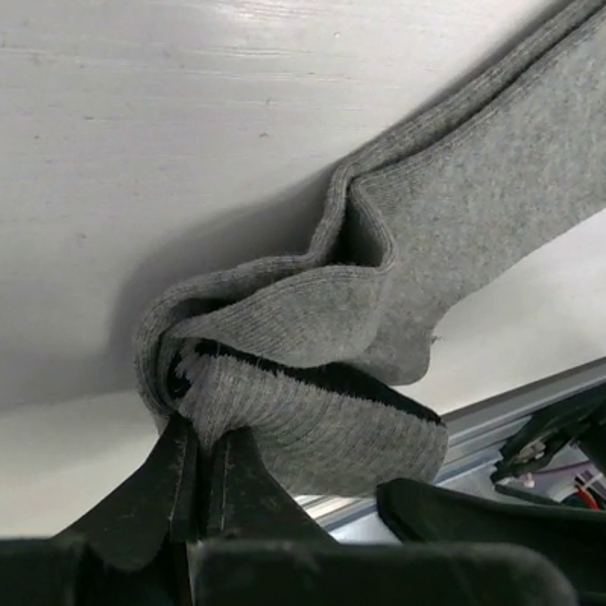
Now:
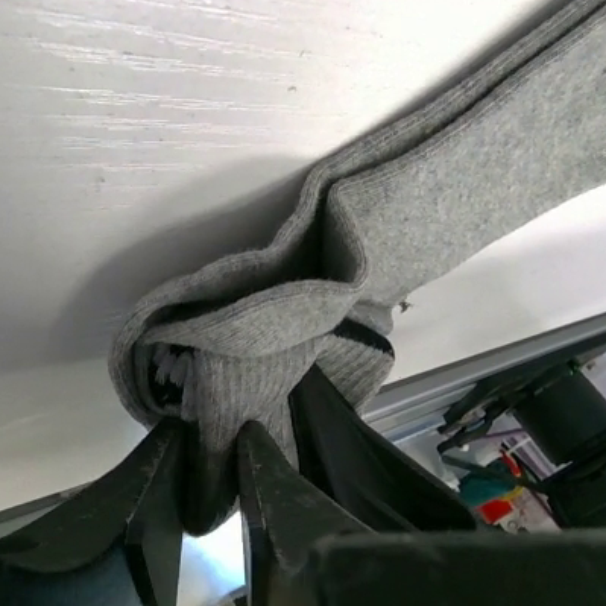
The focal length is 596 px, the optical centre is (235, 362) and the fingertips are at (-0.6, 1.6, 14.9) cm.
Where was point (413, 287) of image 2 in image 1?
[452, 302]
